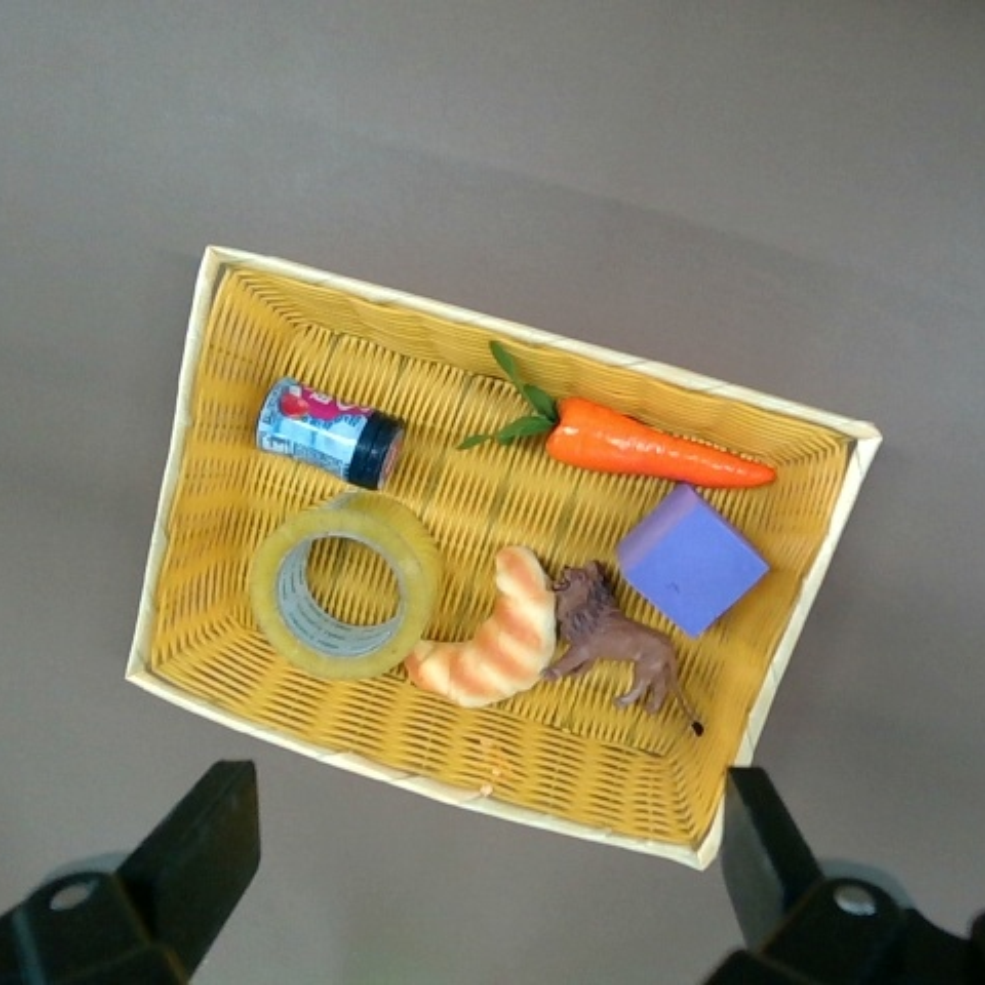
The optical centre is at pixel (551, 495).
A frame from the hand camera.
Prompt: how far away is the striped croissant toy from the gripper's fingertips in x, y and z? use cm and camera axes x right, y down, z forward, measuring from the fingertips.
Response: -3.8, 5.2, 34.2

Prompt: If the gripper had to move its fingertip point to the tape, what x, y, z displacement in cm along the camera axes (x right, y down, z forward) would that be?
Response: -13.0, 3.6, 33.9

